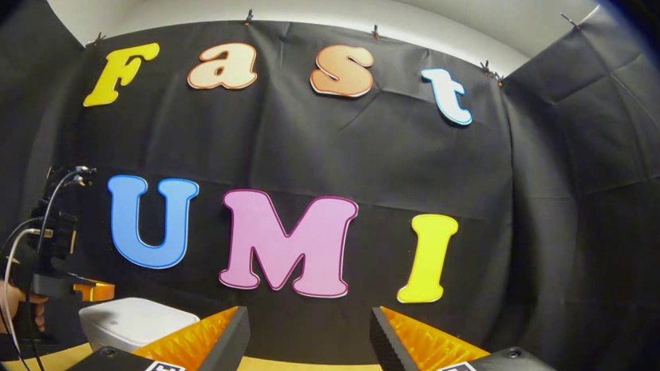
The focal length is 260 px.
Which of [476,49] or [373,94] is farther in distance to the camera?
[476,49]

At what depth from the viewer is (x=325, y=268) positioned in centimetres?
69.3

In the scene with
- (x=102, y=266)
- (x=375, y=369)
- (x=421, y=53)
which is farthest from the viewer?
(x=421, y=53)

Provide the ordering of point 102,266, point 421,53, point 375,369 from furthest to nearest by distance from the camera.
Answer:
point 421,53
point 375,369
point 102,266

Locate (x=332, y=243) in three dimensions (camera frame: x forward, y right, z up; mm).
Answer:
(702, 9, -186)

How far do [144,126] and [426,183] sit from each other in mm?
921

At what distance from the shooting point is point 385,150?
2.503 feet

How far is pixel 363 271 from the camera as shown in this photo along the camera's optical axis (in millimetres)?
715

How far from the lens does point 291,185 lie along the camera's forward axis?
70.6 centimetres

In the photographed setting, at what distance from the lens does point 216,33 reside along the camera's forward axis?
2.336ft

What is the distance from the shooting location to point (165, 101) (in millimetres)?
631

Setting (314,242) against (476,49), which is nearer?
(314,242)

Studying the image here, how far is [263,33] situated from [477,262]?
4.019ft

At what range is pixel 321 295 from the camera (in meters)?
0.686

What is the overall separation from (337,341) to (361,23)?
1466mm

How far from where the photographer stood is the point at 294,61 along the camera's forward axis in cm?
77.3

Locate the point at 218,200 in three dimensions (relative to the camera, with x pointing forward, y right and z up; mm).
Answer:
(686, -323, -47)

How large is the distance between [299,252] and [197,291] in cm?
36.8

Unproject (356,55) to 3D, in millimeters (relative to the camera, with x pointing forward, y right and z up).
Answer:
(811, 108, 537)

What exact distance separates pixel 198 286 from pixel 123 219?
13.46 inches

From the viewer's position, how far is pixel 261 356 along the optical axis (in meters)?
0.656

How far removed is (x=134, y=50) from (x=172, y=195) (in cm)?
71.6

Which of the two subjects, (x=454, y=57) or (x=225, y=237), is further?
(x=454, y=57)
